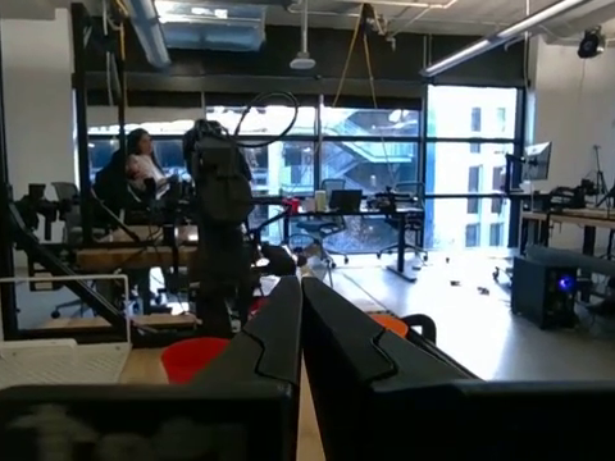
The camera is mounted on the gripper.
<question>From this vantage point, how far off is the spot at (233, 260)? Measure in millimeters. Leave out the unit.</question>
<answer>550</answer>
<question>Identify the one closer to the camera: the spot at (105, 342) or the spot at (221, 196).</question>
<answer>spot at (221, 196)</answer>
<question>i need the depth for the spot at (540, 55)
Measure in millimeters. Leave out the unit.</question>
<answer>5021</answer>
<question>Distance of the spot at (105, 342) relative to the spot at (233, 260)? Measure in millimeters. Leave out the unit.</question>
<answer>364</answer>
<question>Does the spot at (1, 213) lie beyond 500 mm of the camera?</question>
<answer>yes</answer>
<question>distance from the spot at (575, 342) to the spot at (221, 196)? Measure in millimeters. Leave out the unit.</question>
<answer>3436</answer>
